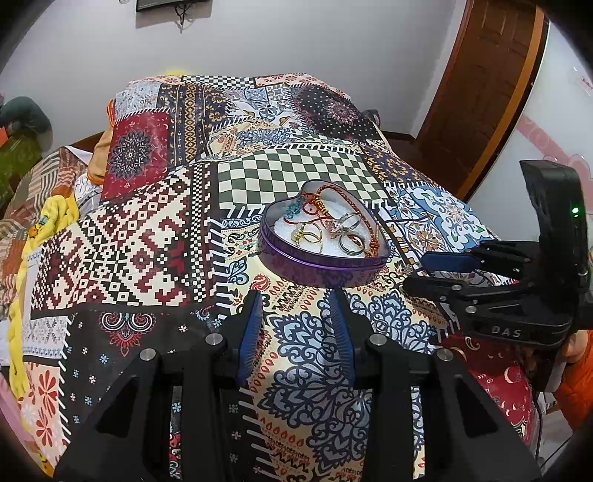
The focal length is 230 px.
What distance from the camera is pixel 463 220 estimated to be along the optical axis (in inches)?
10.84

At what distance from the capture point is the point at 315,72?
1179 mm

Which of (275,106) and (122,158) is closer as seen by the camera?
(122,158)

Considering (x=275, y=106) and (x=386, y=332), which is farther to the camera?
(x=275, y=106)

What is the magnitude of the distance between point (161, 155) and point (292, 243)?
0.394m

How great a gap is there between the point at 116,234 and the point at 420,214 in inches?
13.51

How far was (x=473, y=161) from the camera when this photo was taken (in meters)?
1.296

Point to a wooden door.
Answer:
(489, 82)

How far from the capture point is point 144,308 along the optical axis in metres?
0.133

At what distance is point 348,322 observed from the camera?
3.52 inches

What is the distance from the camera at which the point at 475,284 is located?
7.20 inches

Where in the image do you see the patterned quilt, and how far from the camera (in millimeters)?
(148, 237), 171 millimeters

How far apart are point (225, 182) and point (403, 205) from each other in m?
0.217

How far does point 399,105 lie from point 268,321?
208.0 cm

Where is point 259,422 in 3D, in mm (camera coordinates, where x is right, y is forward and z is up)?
(-22, 99, -107)

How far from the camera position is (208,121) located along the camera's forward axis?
0.429 m

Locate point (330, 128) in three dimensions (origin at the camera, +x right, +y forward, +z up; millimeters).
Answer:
(89, 563, 299)

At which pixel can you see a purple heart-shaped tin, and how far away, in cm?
[297,265], 15.3 cm

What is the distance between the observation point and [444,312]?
0.532 ft

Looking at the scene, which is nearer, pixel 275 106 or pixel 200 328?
pixel 200 328
